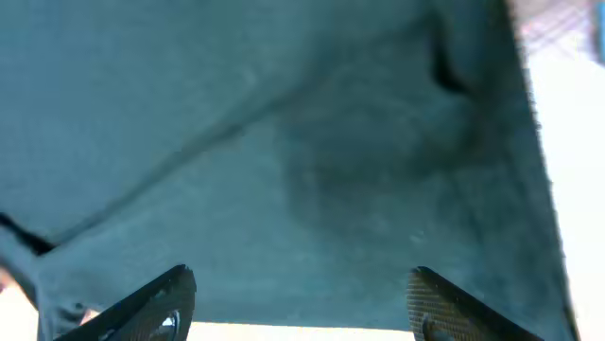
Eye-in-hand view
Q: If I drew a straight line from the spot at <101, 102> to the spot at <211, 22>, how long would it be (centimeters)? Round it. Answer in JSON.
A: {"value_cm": 9}
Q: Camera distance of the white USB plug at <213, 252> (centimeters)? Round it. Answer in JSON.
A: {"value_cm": null}
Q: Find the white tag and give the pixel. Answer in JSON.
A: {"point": null}
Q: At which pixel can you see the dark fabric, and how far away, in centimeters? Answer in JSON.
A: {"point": [283, 142], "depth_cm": 13}
